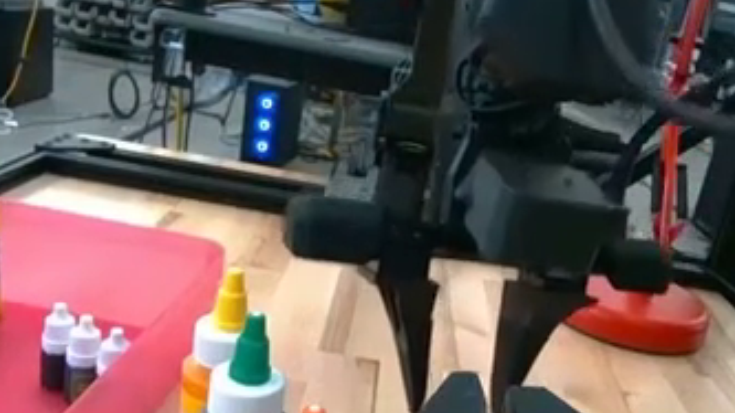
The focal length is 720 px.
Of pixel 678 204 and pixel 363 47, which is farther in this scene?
pixel 363 47

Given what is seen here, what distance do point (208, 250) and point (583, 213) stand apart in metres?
0.279

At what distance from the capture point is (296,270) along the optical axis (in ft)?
2.045

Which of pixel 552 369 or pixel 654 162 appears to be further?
pixel 654 162

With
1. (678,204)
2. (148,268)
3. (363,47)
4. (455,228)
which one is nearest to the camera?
(455,228)

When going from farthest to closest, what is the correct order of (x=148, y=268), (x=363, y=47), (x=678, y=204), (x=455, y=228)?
(x=363, y=47)
(x=678, y=204)
(x=148, y=268)
(x=455, y=228)

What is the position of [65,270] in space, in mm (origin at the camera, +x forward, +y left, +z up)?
(500, 203, -44)

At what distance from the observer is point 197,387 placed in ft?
0.961

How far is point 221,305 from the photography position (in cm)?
29.4

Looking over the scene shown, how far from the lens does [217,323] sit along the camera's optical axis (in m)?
0.295

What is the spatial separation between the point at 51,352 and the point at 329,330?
7.77 inches

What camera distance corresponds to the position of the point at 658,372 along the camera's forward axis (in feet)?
1.748

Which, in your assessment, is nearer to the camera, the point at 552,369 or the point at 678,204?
the point at 552,369

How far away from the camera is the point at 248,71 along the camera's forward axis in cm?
105.7

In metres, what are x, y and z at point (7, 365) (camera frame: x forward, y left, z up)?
(0.435, 0.212, -0.095)

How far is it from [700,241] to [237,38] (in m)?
0.672

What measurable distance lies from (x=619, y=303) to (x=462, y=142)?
0.335 meters

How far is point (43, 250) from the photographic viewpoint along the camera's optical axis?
50.0 centimetres

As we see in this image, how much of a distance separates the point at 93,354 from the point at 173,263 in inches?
3.97

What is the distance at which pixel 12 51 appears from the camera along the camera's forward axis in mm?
3831

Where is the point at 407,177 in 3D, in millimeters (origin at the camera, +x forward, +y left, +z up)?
(327, -19, 12)

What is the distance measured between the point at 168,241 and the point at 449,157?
0.772 ft

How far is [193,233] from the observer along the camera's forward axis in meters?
0.667
